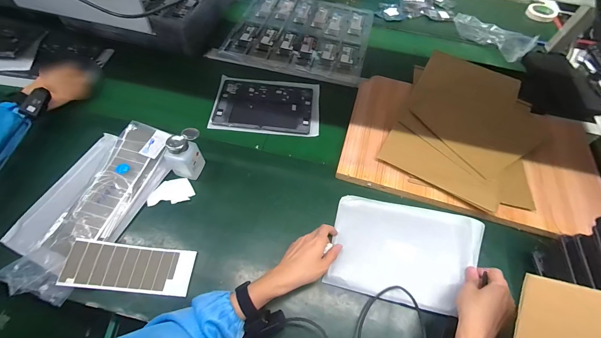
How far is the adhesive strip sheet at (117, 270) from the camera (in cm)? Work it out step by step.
Opposite edges: (65, 262), (191, 276)
Actual size ≈ 23.7 cm
Size in the image = sqrt((191 - 65)^2 + (276 - 262)^2) = 127 px
Focal length ≈ 270 px
Distance = focal length * actual size / size in the image = 270 * 23.7 / 127 = 50.4 cm
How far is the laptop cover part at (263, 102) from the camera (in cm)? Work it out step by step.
Opposite edges: (214, 101), (318, 111)
Actual size ≈ 28.8 cm
Size in the image = sqrt((318 - 214)^2 + (111 - 101)^2) = 104 px
Distance = focal length * actual size / size in the image = 270 * 28.8 / 104 = 74.8 cm
